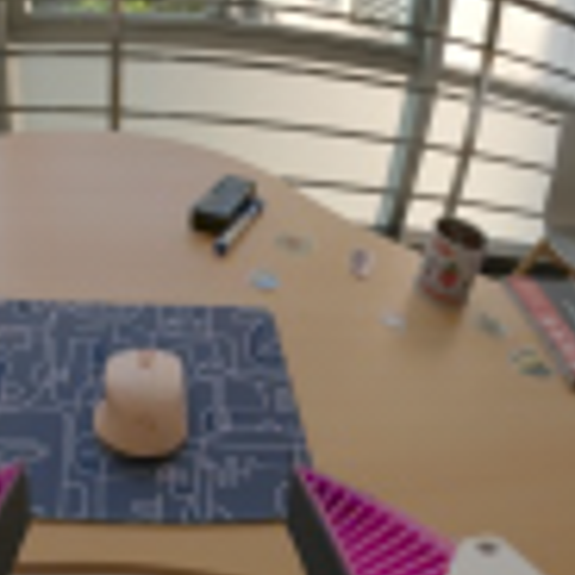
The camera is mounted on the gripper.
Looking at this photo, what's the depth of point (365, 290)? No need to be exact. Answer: About 65 cm
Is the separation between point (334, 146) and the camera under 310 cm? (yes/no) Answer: Yes
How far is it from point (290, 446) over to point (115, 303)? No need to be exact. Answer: About 24 cm
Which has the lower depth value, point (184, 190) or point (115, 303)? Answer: Point (115, 303)
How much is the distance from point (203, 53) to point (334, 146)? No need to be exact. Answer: About 60 cm
